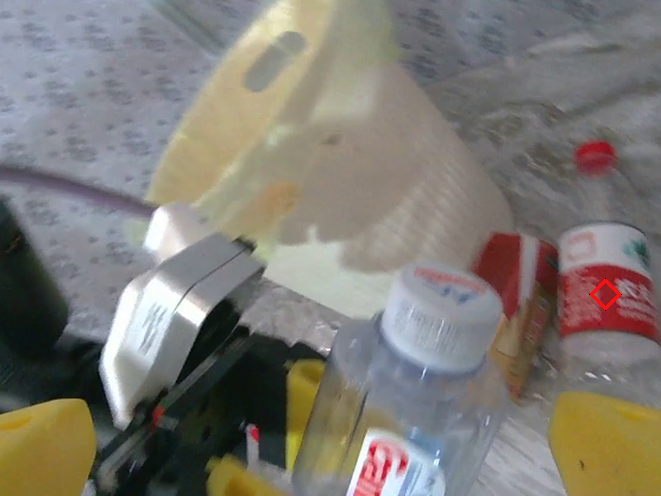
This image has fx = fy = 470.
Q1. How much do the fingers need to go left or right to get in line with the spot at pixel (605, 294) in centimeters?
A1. Maybe 20.7 cm to the right.

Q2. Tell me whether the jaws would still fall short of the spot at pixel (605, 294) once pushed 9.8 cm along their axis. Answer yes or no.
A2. yes

